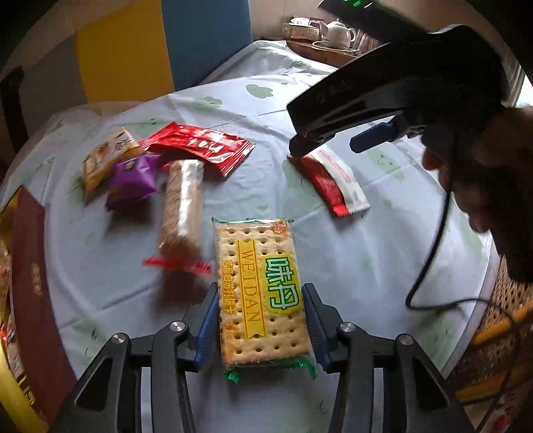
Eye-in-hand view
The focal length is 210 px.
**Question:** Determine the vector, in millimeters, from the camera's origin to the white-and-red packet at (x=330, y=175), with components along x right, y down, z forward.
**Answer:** 64, -54, 180

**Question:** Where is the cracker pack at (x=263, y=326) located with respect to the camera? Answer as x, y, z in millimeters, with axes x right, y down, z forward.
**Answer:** 1, 48, 98

